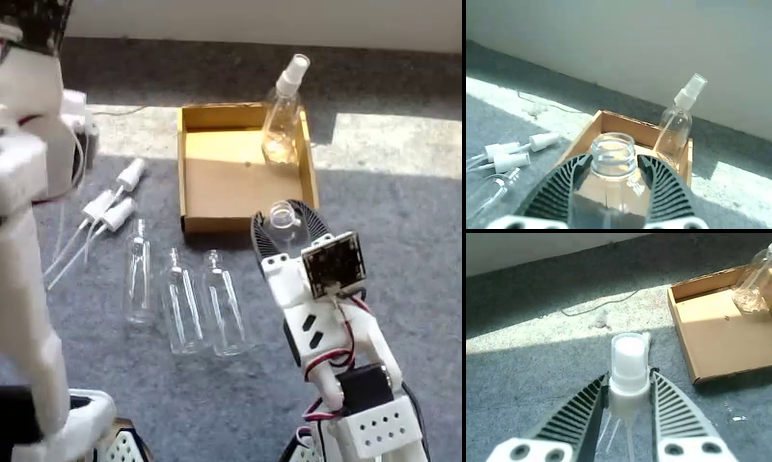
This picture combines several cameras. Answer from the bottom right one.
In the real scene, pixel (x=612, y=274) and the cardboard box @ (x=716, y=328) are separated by 8.2 in, point to point.
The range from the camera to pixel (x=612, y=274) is 16.4 in.
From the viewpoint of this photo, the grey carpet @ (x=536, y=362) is 15.5 in away.
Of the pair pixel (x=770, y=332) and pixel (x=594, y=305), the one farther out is pixel (x=594, y=305).
